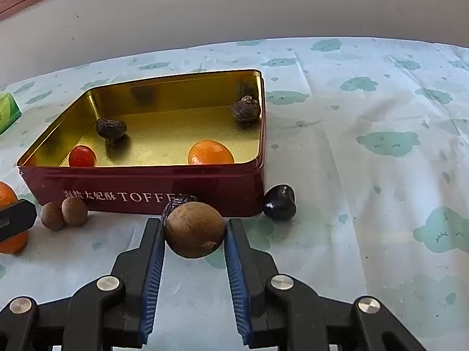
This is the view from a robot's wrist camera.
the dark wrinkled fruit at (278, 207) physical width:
0.024 metres
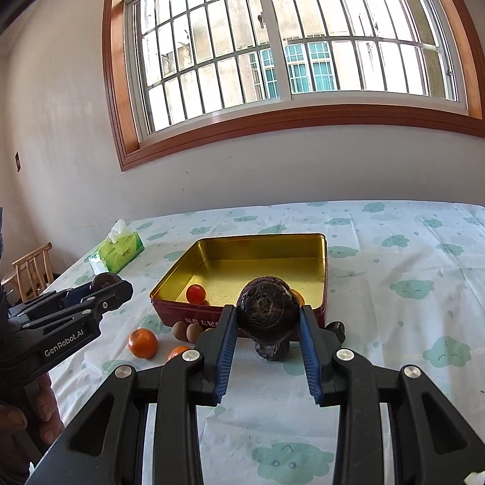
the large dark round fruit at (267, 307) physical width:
0.033 metres
